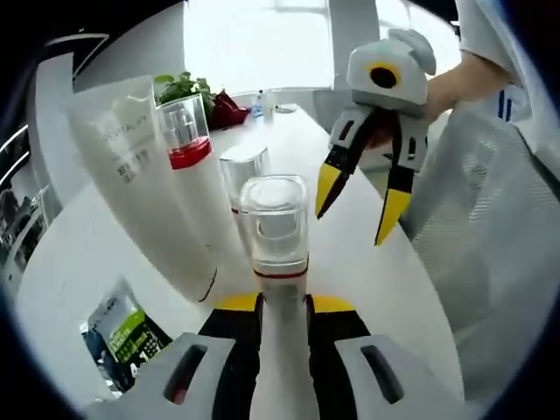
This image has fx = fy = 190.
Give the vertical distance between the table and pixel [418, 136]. 130 millimeters
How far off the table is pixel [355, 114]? 136 millimeters
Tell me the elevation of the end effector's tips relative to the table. 46 millimeters
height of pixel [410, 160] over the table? 110 millimeters
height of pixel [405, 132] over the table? 131 millimeters
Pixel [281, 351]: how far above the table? 0 millimeters
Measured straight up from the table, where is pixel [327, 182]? 80 millimeters
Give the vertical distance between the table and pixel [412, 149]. 118 millimeters
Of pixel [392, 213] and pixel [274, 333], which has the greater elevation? Pixel [392, 213]
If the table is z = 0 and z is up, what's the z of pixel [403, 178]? 97 millimeters
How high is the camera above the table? 162 millimeters
